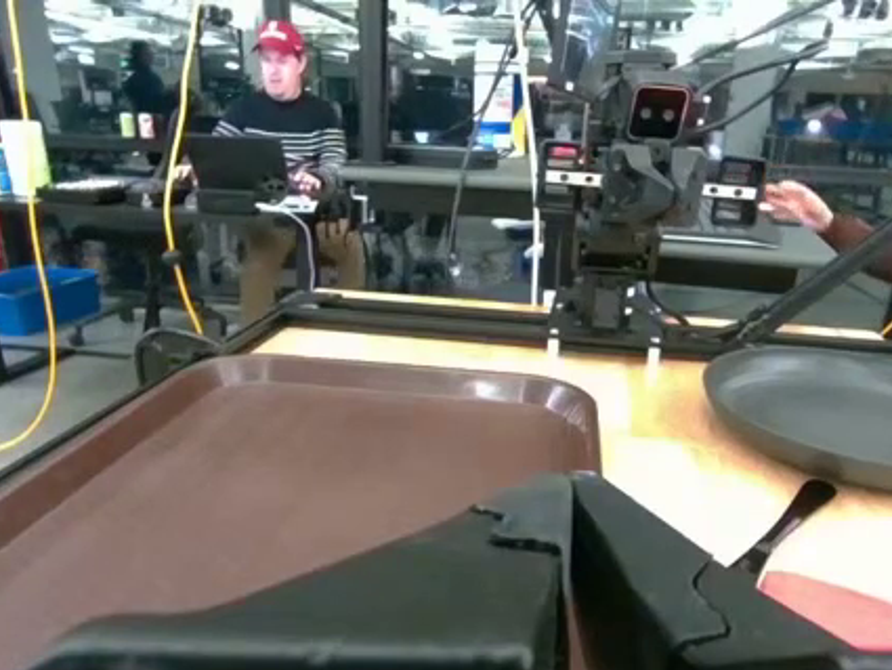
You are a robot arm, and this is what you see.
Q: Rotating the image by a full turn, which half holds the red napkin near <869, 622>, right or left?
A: right
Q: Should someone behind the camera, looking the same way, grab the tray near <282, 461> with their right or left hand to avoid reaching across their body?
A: left
